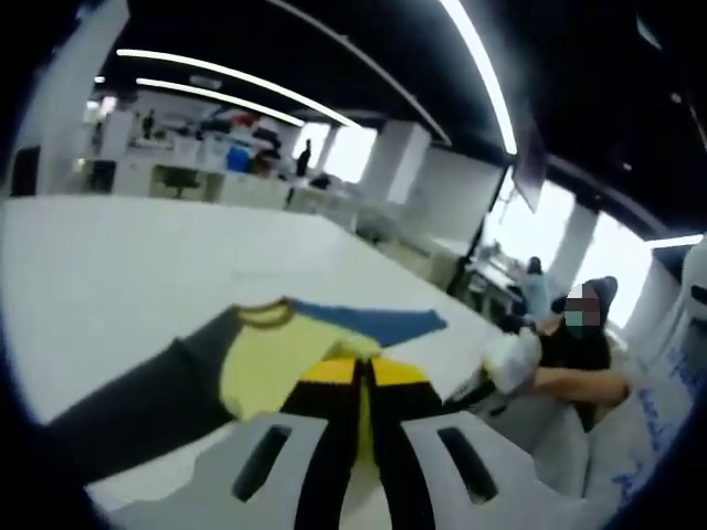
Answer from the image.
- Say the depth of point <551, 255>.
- 317.0 cm
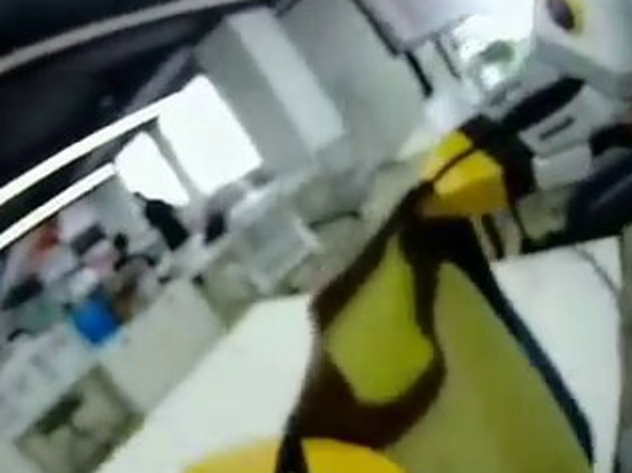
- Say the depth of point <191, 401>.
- 111.6 cm
